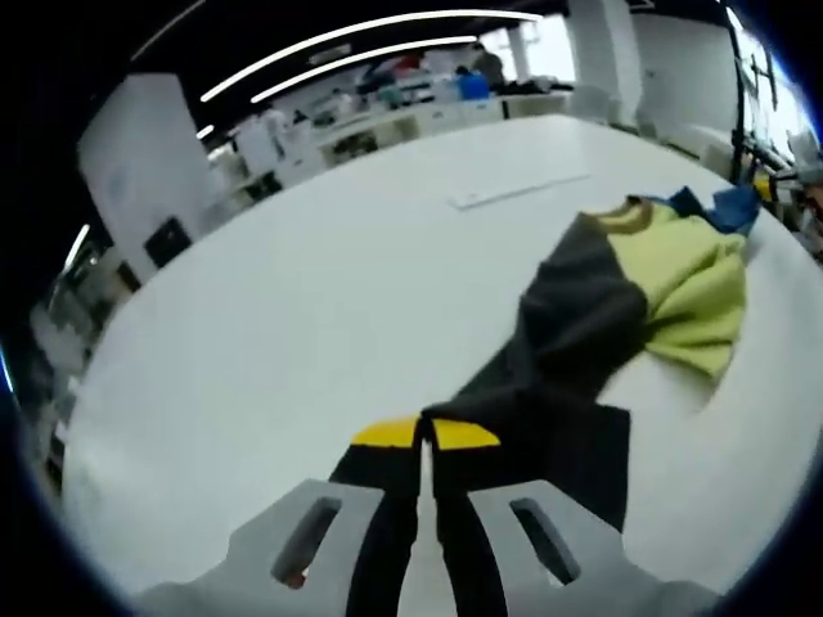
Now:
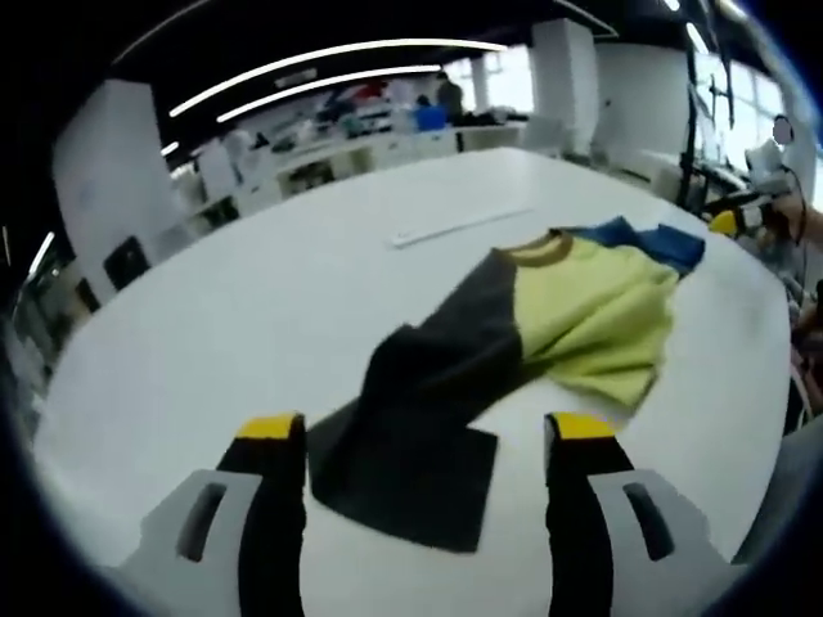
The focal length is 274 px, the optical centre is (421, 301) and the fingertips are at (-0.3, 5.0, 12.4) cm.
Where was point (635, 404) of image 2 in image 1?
[719, 377]
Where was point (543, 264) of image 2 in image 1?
[631, 231]
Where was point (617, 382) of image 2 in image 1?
[705, 355]
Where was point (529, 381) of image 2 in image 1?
[635, 351]
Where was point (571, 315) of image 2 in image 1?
[668, 284]
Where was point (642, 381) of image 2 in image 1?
[727, 354]
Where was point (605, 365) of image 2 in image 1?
[695, 337]
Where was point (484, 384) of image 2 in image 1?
[603, 355]
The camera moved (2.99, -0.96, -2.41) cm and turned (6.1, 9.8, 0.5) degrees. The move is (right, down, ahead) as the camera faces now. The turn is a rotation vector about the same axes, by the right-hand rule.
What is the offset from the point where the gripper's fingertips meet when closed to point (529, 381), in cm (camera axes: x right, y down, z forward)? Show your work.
Match in image 1: (635, 351)
Lens distortion: too large to triangulate
Depth by eye ≈ 20.2 cm
Right of the camera ≈ 8.7 cm
Down from the camera ≈ 6.4 cm
From the fingertips = (right, down, depth) - fingertips = (8.7, 6.4, 20.2) - (-0.3, 5.0, 12.4) = (9.0, 1.4, 7.8) cm
Would closing now pinch that exact spot? no
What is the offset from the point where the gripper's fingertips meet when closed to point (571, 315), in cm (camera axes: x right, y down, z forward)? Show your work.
Match in image 1: (668, 284)
Lens distortion: too large to triangulate
Depth by eye ≈ 19.2 cm
Right of the camera ≈ 11.8 cm
Down from the camera ≈ 1.1 cm
From the fingertips = (right, down, depth) - fingertips = (11.8, 1.1, 19.2) - (-0.3, 5.0, 12.4) = (12.1, -3.9, 6.8) cm
Would closing now pinch that exact spot? no
